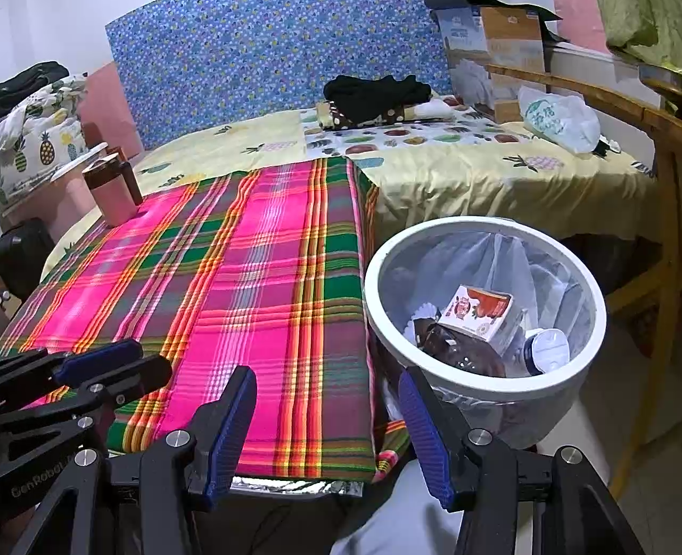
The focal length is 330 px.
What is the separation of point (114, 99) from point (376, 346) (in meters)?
1.851

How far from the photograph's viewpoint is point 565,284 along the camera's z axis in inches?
11.72

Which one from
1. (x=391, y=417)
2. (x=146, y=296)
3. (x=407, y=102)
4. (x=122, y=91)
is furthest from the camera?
(x=122, y=91)

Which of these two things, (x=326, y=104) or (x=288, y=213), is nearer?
(x=288, y=213)

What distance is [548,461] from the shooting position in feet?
0.207

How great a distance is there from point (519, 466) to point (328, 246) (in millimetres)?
317

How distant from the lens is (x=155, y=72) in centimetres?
120.6

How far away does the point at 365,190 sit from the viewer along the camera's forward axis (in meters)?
0.594

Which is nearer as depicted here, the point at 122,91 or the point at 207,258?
the point at 207,258

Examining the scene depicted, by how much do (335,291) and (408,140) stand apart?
770mm

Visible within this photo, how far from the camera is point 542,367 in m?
0.256

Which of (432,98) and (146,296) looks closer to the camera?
(146,296)

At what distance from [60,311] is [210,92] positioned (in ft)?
4.544

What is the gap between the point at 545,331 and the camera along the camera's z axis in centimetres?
26.8

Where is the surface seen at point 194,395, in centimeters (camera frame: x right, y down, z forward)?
(-11.3, 9.1, 22.5)

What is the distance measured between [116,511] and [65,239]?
1061mm

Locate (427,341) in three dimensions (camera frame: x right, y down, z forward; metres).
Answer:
(0.079, 0.057, 0.287)

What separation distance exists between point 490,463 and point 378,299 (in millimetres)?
217

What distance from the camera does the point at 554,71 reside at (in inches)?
37.06

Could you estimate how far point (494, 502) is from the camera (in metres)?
0.050

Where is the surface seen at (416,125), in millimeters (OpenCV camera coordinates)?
(273, -545, 1067)

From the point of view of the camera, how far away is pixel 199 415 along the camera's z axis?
82 millimetres

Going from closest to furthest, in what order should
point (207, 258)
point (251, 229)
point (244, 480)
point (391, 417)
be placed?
1. point (244, 480)
2. point (391, 417)
3. point (207, 258)
4. point (251, 229)
